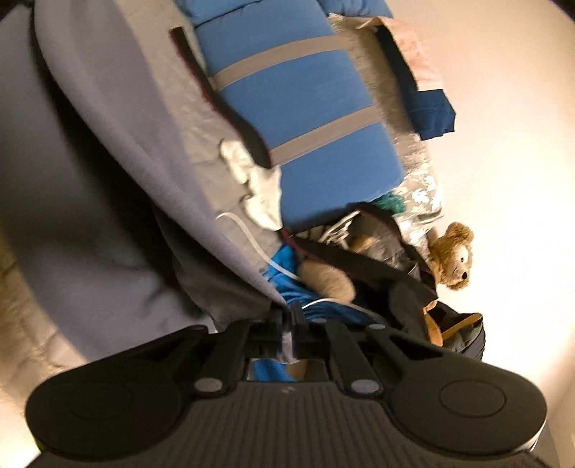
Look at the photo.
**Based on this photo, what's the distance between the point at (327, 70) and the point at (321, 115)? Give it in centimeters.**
11.6 centimetres.

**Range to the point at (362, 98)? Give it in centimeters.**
54.1 centimetres.

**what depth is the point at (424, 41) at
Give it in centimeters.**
65.2 centimetres.

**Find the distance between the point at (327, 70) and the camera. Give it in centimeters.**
50.4 centimetres.

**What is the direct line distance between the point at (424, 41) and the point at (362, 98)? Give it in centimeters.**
51.6 centimetres.

